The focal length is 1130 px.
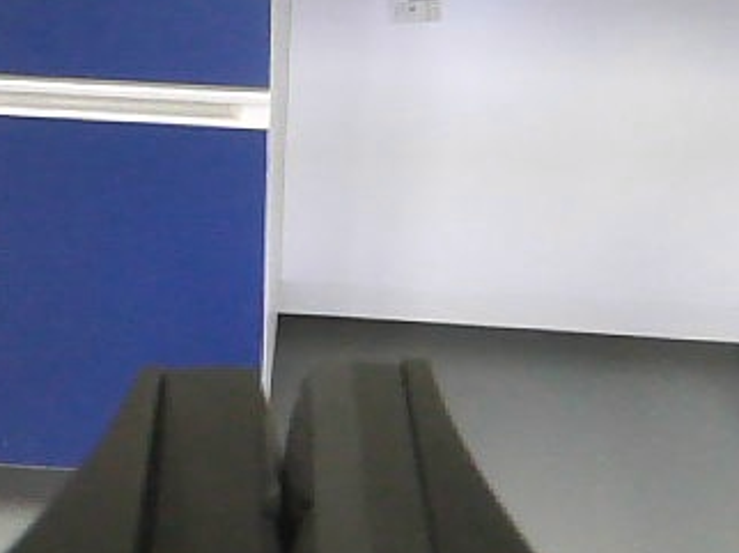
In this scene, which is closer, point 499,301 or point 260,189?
point 260,189

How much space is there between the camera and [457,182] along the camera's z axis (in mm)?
1374

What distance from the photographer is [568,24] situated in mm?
1250

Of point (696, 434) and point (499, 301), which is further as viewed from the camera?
point (499, 301)

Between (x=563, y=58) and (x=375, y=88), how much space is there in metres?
0.21

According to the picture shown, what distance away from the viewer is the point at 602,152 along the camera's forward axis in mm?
1349

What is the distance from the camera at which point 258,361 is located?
3.624 feet

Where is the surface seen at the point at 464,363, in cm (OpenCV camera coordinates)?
(11.8, 10.7, 144.4)

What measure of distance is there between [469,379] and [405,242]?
185 mm

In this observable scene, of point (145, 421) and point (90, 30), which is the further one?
point (90, 30)

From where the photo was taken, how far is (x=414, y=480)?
0.308ft

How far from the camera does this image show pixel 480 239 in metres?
1.42

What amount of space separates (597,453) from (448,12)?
0.53m

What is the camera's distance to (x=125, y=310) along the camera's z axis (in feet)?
3.49

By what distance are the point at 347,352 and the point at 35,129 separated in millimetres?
615

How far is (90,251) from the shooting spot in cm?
102.3

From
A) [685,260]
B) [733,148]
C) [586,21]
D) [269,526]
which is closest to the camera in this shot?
[269,526]

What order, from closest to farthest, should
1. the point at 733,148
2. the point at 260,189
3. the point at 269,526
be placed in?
the point at 269,526
the point at 260,189
the point at 733,148

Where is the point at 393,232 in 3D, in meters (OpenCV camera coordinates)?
(0.030, -0.055, 1.419)

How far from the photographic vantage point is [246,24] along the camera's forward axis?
2.923ft

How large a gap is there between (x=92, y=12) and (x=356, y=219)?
0.58 metres

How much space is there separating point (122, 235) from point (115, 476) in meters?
0.94

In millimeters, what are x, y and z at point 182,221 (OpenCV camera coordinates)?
(-166, -49, 1003)
